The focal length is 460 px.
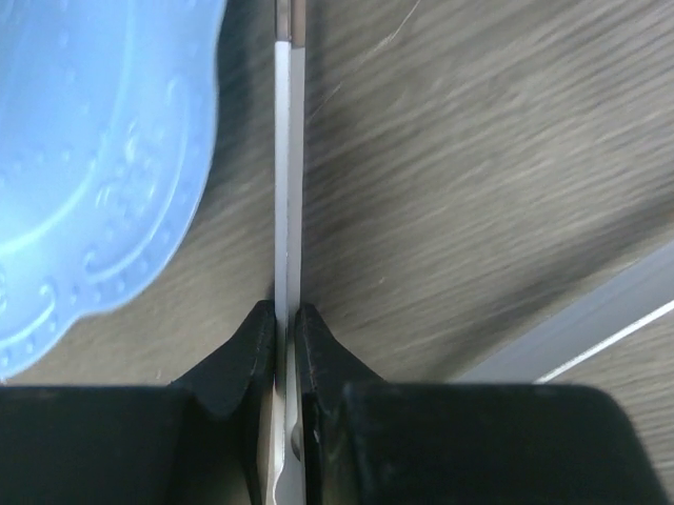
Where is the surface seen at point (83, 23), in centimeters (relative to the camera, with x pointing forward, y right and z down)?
(12.6, -7.4, -6.7)

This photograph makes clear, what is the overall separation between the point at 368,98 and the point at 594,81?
0.055 meters

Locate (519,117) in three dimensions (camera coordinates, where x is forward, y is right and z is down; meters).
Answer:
(0.123, 0.047, -0.035)

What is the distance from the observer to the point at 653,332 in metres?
0.137

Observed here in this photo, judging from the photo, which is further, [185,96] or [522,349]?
[522,349]

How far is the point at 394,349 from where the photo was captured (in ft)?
0.493

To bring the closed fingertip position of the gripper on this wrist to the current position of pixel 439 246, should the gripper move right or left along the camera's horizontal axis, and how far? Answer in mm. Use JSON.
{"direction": "right", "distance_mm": 47}

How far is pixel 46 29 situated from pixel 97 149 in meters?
0.037

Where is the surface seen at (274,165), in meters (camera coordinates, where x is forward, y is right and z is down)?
(0.135, -0.019, -0.026)

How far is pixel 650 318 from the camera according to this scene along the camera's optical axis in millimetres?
134

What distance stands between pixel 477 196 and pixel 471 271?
2.3 centimetres

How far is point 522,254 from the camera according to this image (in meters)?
0.135

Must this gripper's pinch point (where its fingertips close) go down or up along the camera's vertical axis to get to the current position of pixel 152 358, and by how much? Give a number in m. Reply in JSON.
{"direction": "down", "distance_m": 0.020}

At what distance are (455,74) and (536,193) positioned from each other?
0.039 metres

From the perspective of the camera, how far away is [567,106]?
0.121m

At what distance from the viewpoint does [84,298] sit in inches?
5.67

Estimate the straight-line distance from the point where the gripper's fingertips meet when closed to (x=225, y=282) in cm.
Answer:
2.2

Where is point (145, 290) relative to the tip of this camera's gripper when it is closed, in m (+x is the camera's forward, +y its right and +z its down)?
(0.007, -0.050, -0.006)

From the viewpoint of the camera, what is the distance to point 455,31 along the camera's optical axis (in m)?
0.118

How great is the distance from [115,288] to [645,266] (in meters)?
0.155

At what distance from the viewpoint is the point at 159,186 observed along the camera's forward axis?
12.7 cm

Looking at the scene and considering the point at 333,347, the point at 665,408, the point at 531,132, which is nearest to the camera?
the point at 333,347

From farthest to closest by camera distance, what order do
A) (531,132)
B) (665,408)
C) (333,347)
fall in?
(665,408) → (531,132) → (333,347)

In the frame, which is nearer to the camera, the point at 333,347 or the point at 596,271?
the point at 333,347

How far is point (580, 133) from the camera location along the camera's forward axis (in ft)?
0.403

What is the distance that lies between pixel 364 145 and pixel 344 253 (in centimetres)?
3.3
